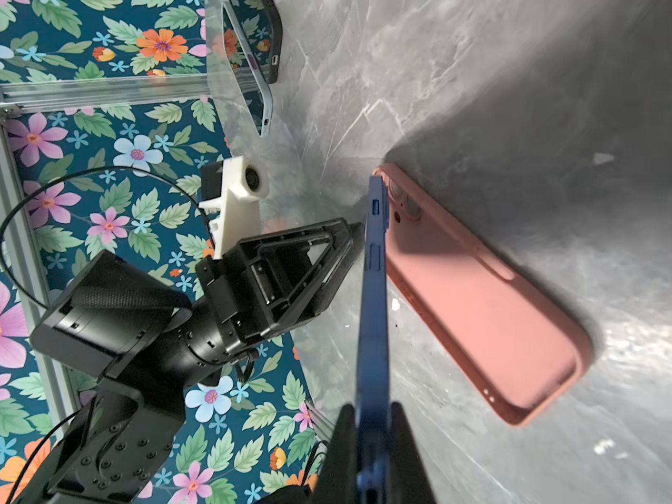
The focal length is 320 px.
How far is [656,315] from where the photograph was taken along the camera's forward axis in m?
0.097

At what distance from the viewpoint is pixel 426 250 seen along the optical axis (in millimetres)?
194

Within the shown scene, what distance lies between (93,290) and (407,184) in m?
0.220

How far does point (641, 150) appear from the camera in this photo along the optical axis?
8.7 cm

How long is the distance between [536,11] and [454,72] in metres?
0.041

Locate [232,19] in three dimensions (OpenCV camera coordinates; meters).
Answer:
(-0.122, -0.262, 0.385)

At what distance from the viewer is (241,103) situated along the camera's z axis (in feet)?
1.656

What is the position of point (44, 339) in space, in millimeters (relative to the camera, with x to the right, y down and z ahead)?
(-192, 53, 238)

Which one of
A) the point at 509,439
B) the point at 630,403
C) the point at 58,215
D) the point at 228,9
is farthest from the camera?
the point at 58,215

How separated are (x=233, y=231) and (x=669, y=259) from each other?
0.259 meters

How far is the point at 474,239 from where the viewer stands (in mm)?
157

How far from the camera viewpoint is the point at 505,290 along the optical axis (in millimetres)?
145

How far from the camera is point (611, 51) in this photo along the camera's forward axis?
0.285 feet

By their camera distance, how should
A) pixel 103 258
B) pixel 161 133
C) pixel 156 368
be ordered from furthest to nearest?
pixel 161 133 > pixel 156 368 > pixel 103 258

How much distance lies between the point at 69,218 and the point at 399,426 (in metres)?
0.805

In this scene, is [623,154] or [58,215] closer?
[623,154]

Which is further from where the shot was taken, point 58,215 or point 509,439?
point 58,215

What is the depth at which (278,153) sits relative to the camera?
0.417 meters

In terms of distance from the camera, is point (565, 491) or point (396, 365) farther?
point (396, 365)

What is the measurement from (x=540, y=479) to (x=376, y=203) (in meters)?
0.164

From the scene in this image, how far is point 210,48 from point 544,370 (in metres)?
0.702

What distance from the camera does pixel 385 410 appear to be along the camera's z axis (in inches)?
2.97

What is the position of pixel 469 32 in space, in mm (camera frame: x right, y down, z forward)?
(57, -88, 127)
